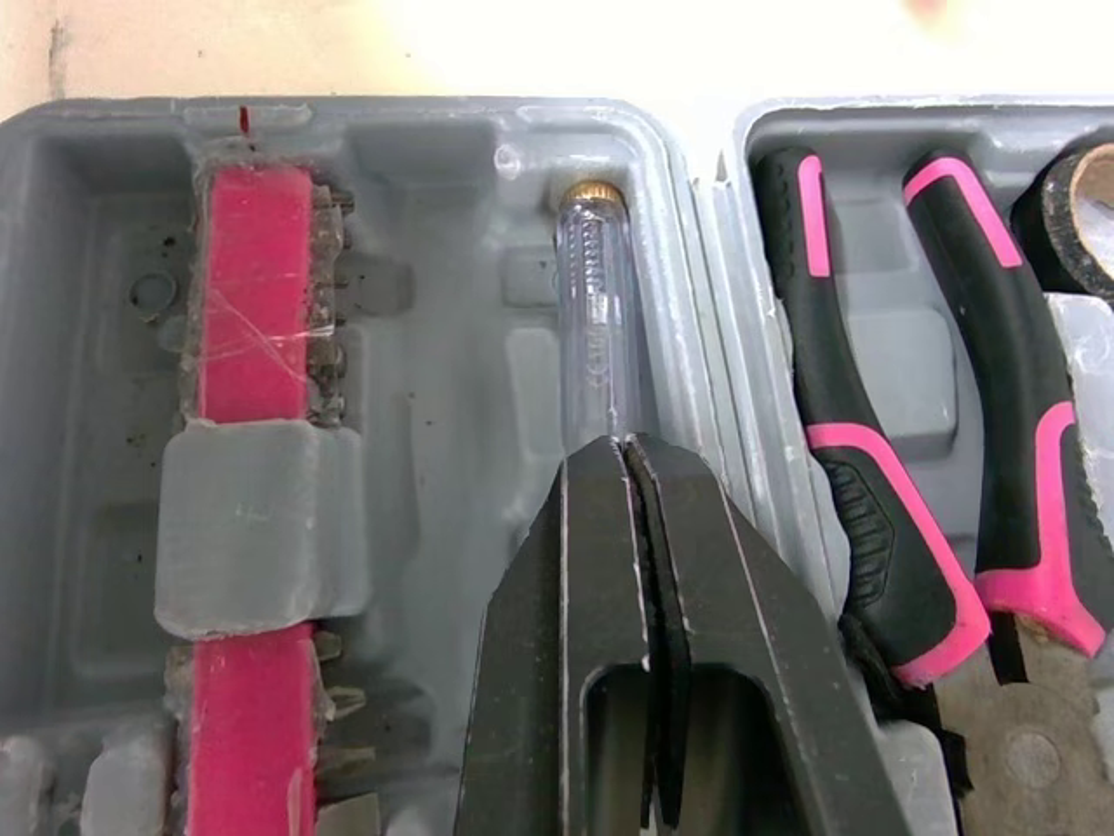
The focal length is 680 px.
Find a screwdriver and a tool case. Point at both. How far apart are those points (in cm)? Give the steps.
Screwdriver: pixel (597, 312), depth ≈ 11.8 cm
Tool case: pixel (455, 182), depth ≈ 12.7 cm
Offset across the image ≈ 3.7 cm
Depth offset = 12.7 − 11.8 = 0.9 cm
Straight-line distance = √(offset across the image² + depth offset²) = √(3.7² + 0.9²) = 3.8 cm
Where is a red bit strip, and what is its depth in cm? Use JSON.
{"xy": [253, 739], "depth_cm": 9.2}
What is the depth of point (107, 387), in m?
0.114
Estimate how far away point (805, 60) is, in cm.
16.8
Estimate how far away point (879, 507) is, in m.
0.108
